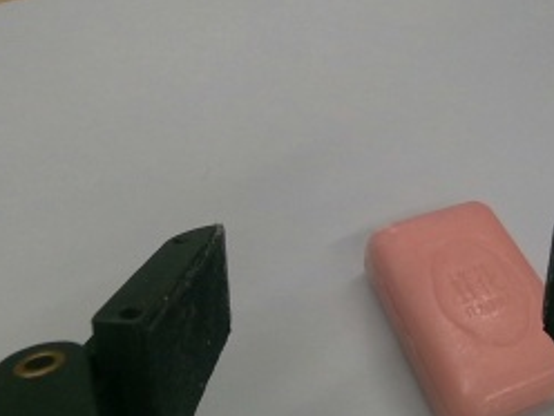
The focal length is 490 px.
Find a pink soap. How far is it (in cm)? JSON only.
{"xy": [454, 278], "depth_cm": 17.0}
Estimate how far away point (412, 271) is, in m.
0.171
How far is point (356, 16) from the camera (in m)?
0.314
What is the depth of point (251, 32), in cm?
29.7
